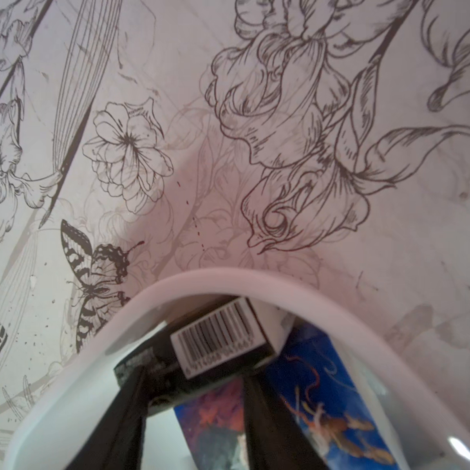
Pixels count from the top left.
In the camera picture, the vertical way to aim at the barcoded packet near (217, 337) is up.
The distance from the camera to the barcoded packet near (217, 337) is 8.7 cm.
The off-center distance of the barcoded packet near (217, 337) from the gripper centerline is 0.6 cm right.
